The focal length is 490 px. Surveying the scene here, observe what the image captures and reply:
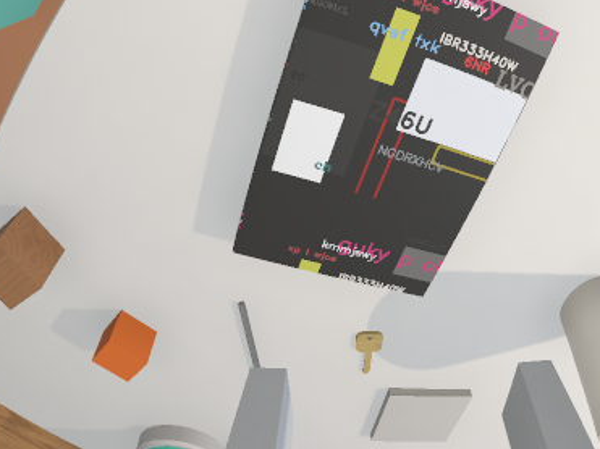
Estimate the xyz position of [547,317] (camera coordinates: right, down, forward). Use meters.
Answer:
(0.190, 0.073, 0.340)

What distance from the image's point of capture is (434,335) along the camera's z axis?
0.35 m

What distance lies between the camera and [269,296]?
1.084 ft

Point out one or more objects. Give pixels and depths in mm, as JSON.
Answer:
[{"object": "cube", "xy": [125, 346], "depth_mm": 324}, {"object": "key", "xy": [367, 346], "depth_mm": 352}, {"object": "block", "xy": [16, 259], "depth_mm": 272}, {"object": "book", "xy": [385, 121], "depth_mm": 237}, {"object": "tile", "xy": [419, 414], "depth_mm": 395}]

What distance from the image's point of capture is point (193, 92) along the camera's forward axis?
252 millimetres

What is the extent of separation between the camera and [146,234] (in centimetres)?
30.5

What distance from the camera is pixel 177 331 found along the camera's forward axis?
35.4 cm

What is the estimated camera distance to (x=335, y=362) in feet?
1.21

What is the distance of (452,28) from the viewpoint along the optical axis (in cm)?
20.9

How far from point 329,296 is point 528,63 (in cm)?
19.5

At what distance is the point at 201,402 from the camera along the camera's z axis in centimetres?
40.3

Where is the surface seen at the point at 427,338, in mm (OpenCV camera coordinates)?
(95, 86, 352)
